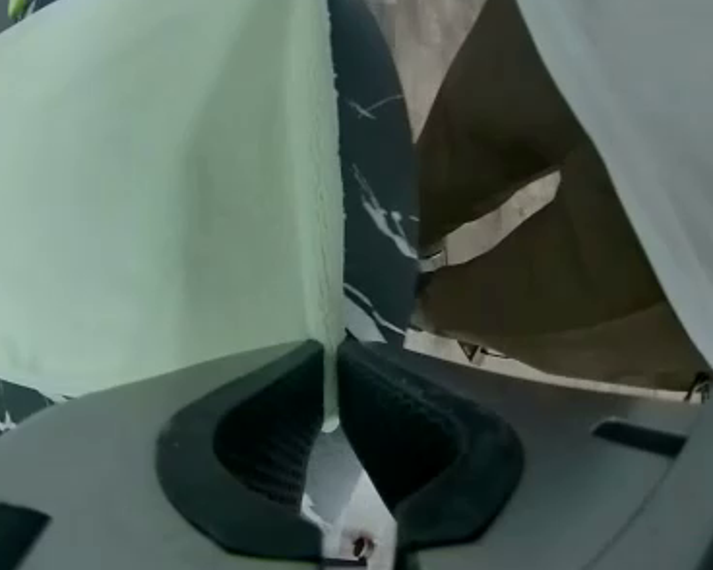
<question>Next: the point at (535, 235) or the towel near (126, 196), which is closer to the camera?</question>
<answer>the towel near (126, 196)</answer>
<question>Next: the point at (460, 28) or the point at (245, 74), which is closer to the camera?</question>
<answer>the point at (245, 74)</answer>
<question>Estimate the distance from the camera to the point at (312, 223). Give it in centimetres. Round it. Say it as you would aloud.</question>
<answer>thirteen centimetres</answer>
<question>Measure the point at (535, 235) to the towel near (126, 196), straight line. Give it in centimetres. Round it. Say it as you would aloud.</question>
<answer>twenty-nine centimetres</answer>
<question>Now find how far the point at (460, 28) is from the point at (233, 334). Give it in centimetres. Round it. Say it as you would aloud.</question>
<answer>one hundred forty-eight centimetres</answer>
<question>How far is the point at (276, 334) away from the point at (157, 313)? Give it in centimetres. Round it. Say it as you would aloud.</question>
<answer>six centimetres</answer>
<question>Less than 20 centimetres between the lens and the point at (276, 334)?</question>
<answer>yes</answer>
